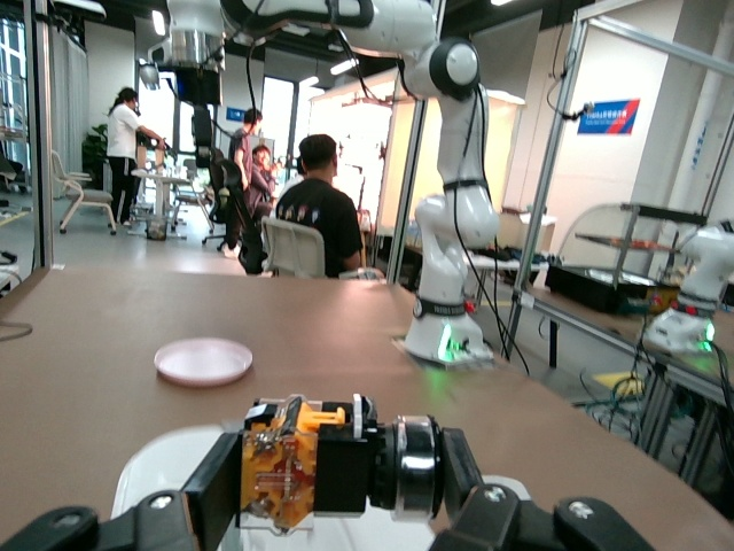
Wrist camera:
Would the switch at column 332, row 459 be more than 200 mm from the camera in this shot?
No.
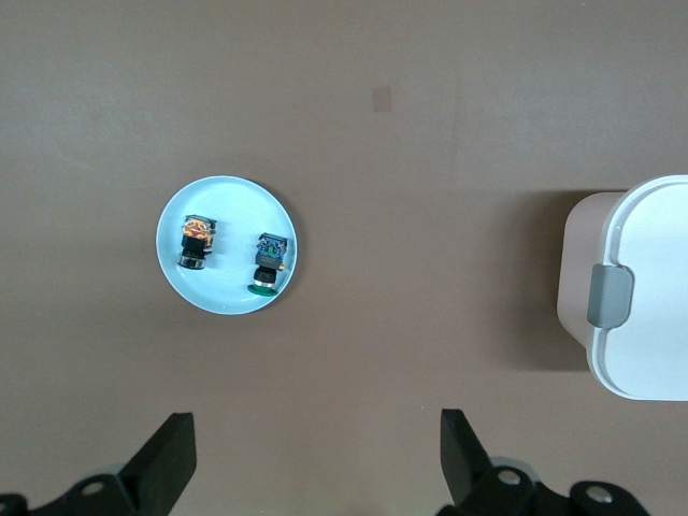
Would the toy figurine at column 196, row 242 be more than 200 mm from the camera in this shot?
Yes.
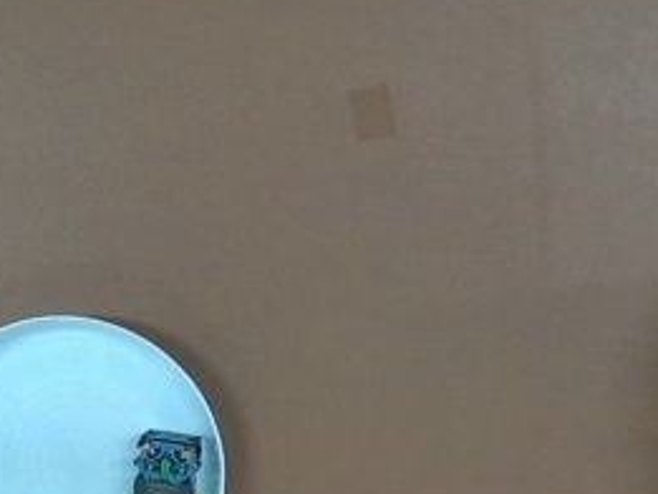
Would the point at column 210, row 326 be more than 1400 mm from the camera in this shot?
No.
